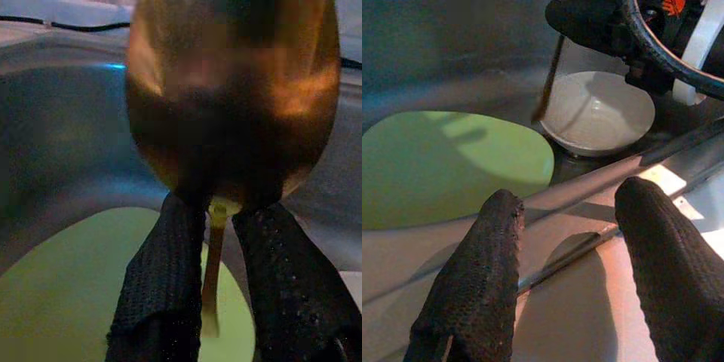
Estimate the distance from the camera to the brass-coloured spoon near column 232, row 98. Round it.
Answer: The camera is 6 cm from the brass-coloured spoon near column 232, row 98.
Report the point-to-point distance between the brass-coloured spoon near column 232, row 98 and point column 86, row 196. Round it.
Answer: Roughly 34 cm in a straight line.
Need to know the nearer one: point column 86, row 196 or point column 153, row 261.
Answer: Point column 153, row 261.
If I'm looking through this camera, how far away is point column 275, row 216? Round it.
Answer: Approximately 8 cm.
